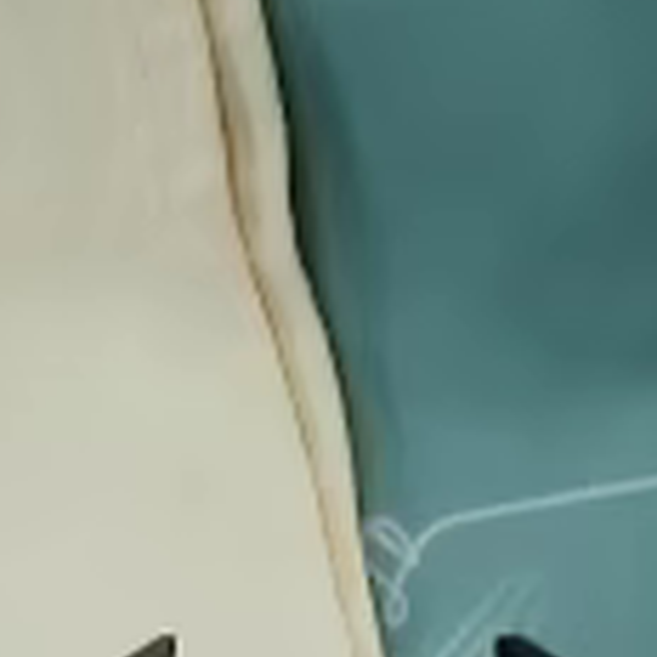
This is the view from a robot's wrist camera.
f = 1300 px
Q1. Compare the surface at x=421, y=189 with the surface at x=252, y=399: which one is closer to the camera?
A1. the surface at x=421, y=189

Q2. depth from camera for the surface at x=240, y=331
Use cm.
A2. 23.9 cm

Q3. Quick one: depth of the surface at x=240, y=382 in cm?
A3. 24.3 cm

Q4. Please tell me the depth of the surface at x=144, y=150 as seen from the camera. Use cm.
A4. 23.5 cm

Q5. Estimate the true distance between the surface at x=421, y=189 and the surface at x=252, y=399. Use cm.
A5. 5.6 cm

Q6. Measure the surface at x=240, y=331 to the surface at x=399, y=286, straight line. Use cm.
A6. 3.5 cm

